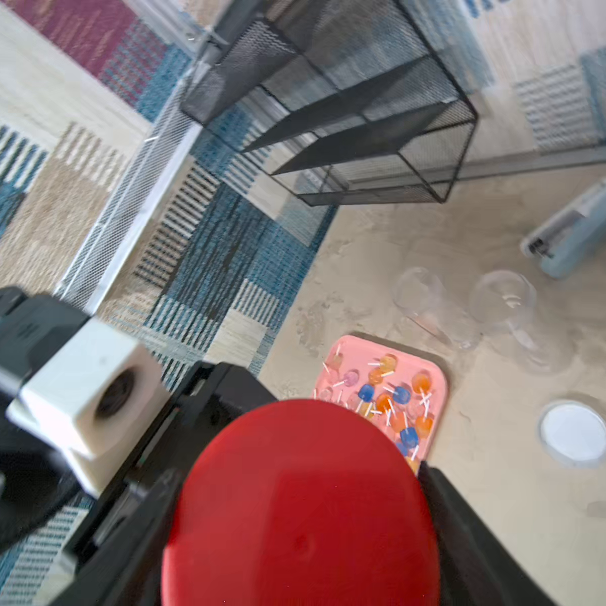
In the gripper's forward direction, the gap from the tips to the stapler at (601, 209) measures 29 cm.
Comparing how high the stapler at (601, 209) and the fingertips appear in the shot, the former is higher.
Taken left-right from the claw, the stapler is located 31 cm to the right.
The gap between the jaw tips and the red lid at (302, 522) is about 2 cm.
